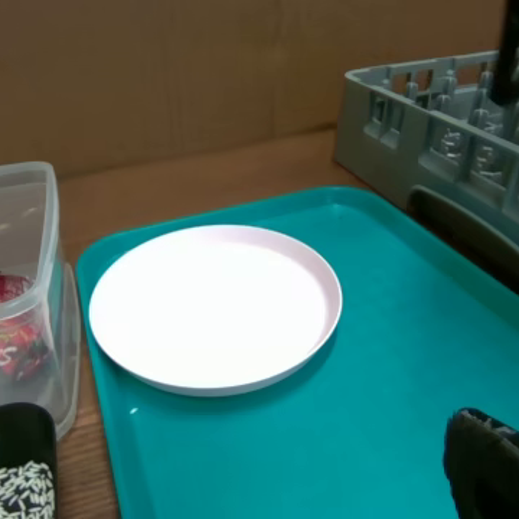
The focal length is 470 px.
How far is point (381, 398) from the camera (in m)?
0.29
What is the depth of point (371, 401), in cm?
29.1
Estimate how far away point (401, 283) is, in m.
0.38
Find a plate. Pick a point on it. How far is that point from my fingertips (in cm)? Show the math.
Where the fingertips would meet: pixel (218, 426), depth: about 9.5 cm
Plate: pixel (214, 310), depth: about 36.1 cm
Ahead = object depth - fingertip depth = 36.1 - 9.5 = 26.6 cm
Right of the fingertips: about -0.6 cm
Down from the fingertips: about 0.4 cm
Straight-line distance = sqrt(ahead^2 + right^2 + down^2) = sqrt(26.6^2 + (-0.6)^2 + 0.4^2) = 26.6 cm
